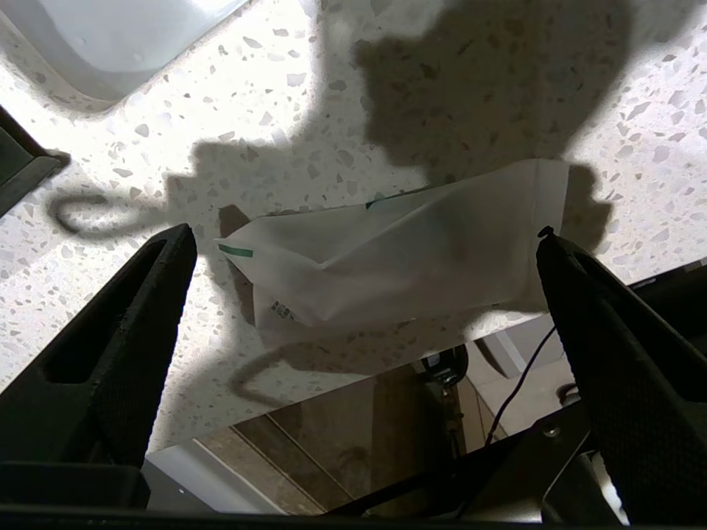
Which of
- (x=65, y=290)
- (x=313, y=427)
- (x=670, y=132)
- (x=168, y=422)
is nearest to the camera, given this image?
(x=670, y=132)

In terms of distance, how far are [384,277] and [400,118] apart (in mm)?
45

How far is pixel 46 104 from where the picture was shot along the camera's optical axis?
0.133 m

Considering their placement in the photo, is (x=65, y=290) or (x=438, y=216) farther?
(x=65, y=290)

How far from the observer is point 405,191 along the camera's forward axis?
0.466ft

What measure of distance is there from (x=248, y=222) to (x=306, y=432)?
706 mm

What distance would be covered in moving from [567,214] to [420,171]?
0.045 m

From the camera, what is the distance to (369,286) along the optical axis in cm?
14.2

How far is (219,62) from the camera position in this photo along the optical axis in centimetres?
12.4

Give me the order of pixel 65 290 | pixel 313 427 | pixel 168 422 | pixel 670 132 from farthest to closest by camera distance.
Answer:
1. pixel 313 427
2. pixel 168 422
3. pixel 65 290
4. pixel 670 132

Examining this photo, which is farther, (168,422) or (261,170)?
(168,422)

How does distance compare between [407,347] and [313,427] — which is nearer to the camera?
[407,347]

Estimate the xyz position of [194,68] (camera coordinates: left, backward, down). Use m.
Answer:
(0.043, -0.125, -0.053)

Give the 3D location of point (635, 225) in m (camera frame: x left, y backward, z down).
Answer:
(-0.082, -0.142, -0.011)

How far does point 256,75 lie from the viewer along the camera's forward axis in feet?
0.415

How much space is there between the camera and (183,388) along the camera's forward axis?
19.9 centimetres

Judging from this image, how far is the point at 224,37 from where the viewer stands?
121 millimetres

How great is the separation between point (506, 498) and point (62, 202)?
25.2cm

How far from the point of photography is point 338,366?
0.606ft

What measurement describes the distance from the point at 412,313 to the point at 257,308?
5.0 cm

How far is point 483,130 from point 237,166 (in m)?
0.071

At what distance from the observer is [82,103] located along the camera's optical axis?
137 millimetres

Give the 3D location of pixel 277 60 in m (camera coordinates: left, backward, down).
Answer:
(0.020, -0.124, -0.054)
